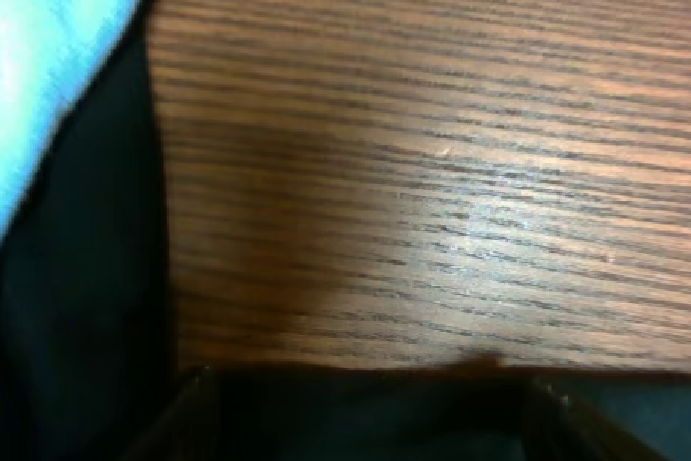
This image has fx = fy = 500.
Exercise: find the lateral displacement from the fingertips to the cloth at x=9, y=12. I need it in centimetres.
6 to the left
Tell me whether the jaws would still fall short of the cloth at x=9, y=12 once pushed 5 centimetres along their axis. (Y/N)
N
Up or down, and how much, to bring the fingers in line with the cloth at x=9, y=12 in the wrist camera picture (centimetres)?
7 up
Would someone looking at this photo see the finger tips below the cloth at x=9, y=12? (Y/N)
Y
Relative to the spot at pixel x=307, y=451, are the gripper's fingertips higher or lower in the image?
higher
